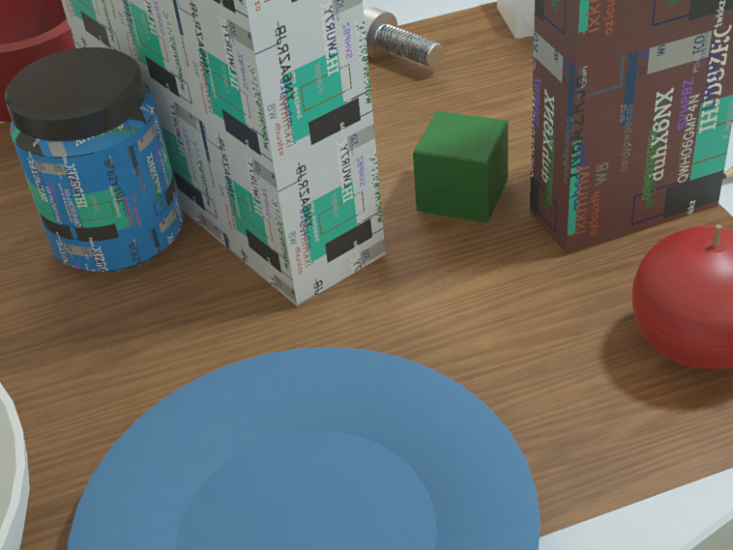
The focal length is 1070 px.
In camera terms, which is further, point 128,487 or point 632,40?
point 632,40

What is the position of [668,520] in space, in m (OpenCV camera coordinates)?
(0.116, 0.094, 0.409)

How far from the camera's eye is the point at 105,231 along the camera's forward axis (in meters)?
0.524

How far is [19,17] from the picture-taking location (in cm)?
71.2

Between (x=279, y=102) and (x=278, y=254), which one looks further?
(x=278, y=254)

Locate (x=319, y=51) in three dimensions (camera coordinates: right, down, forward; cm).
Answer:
(-2.0, -9.3, 44.6)

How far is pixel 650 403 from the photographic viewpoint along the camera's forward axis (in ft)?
1.487

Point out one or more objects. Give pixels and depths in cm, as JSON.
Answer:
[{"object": "bolt", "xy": [397, 40], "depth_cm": 66.3}, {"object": "cube", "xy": [461, 165], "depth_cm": 53.4}, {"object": "jar", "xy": [95, 158], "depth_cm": 49.7}]

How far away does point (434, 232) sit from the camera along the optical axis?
0.551m

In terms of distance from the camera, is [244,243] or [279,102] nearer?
[279,102]

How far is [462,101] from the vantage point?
25.27 inches

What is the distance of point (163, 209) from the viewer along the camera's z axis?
21.24 inches

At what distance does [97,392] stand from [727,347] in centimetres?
27.4

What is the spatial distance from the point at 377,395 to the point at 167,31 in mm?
189

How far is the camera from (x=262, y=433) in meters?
0.451

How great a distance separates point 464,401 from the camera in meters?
0.443

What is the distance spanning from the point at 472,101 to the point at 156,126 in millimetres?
207
